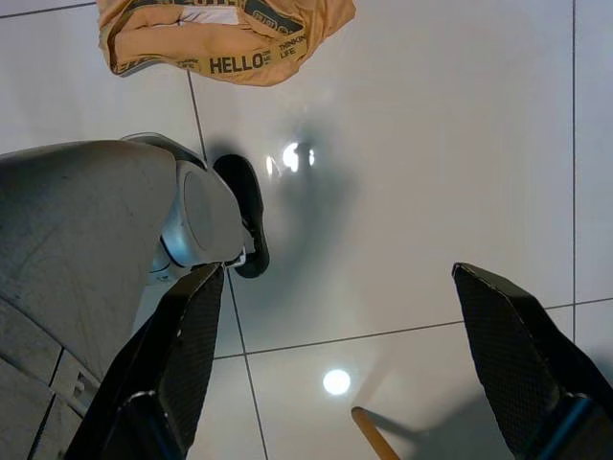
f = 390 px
Which of the two, the spot at x=386, y=90 or the spot at x=17, y=294, is further from the camera? Return JSON.
=> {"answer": "spot at x=386, y=90"}
How much distance separates the camera from the tan cloth seen at x=226, y=38? [meters] A rough figure will do. Return JSON.
=> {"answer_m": 0.55}
What is the depth value of the spot at x=232, y=328? [meters] A rough figure will do. Return JSON.
=> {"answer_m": 0.67}
